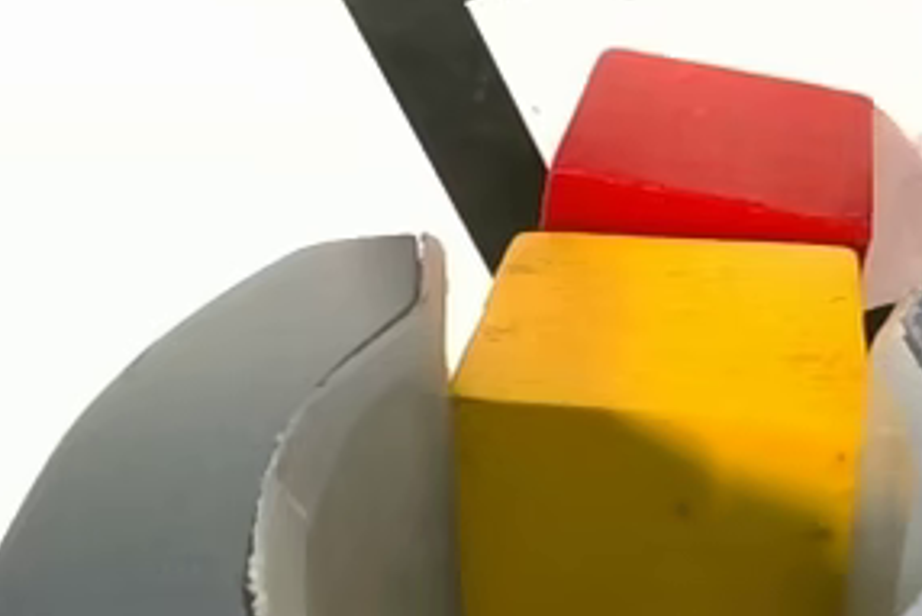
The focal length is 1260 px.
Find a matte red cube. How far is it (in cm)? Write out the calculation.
Location: (678, 149)
Endpoints: (561, 138), (873, 161)
Size in the image = sqrt((873 - 561)^2 + (161 - 138)^2) = 313 px
Real size: about 4.1 cm
Depth = focal length * real size / size in the image = 1260 * 4.1 / 313 = 16.5 cm
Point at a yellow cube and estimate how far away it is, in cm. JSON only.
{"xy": [659, 391], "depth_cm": 11.5}
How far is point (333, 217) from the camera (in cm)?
21.6
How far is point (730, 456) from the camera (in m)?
0.11
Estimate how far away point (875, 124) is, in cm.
18.2
